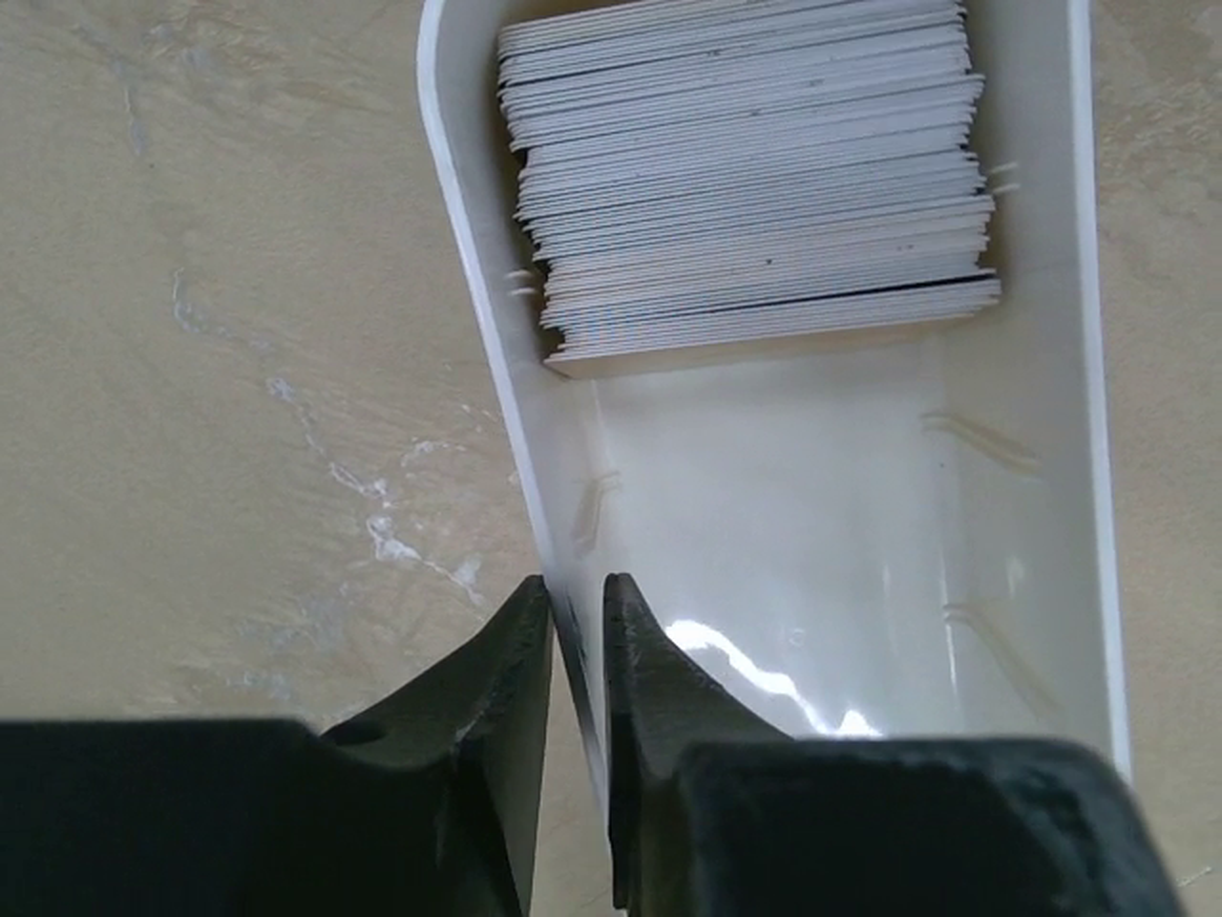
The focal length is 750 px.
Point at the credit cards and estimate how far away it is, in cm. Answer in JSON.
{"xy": [745, 172], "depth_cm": 14.0}
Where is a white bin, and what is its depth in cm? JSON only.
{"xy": [821, 554], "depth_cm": 20.6}
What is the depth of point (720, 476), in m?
0.204
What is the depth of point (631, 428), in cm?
20.3
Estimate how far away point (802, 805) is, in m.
0.032
